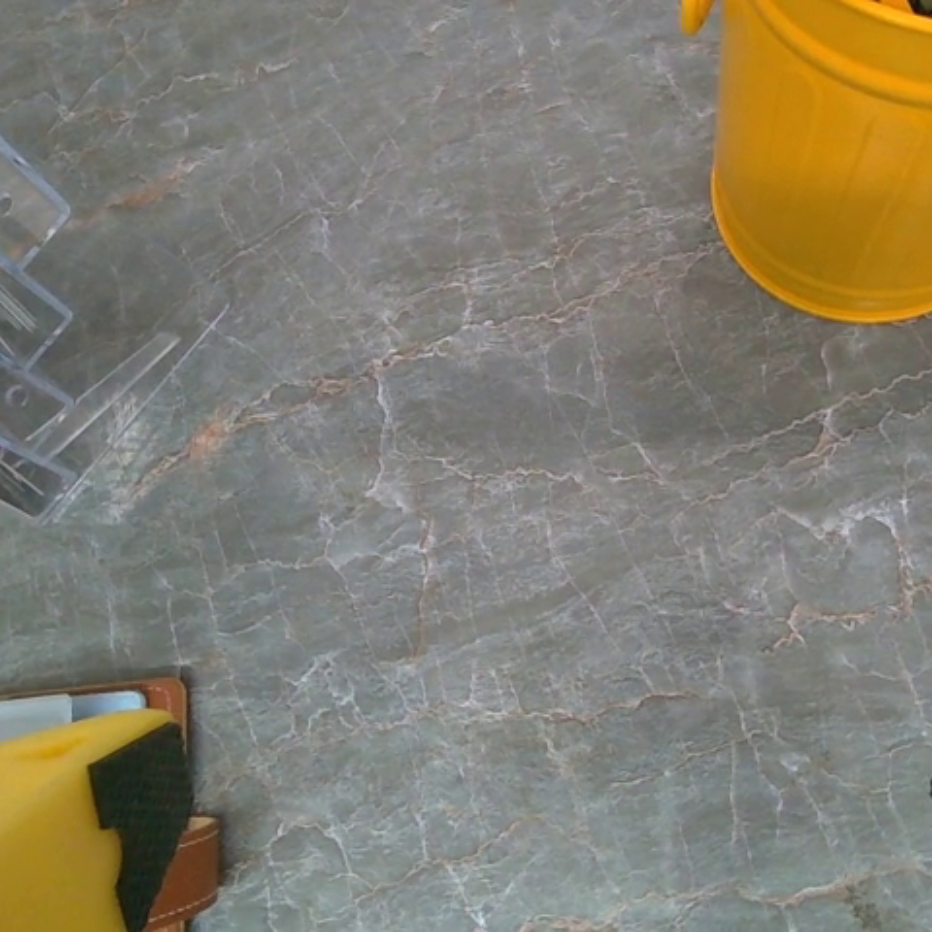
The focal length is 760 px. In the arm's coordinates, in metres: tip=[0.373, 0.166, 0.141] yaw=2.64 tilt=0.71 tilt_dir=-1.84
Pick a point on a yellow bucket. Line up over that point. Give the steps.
Yellow bucket: pixel (899, 158)
Going straight down, the gripper lands at: (643, 685)
Error right in the picture ≈ 0.060 m
Error up in the picture ≈ 0.106 m
Picture right, in the arm's axes = (cos(yaw), sin(yaw)) = (cos(2.64), sin(2.64)) = (-0.877, 0.481)
Picture up, in the arm's axes = (-sin(yaw), cos(yaw)) = (-0.481, -0.877)
Move = error right * picture right + error up * picture up = 0.060 * (-0.877, 0.481) + 0.106 * (-0.481, -0.877) = (-0.104, -0.064) m
New position = tip + move = (0.373, 0.166) + (-0.104, -0.064) = (0.269, 0.102) m
Distance to move = sqrt((-0.104)^2 + (-0.064)^2) = 0.122 m
Lined up already (within 0.02 m)? 0.122 >= 0.02, so no
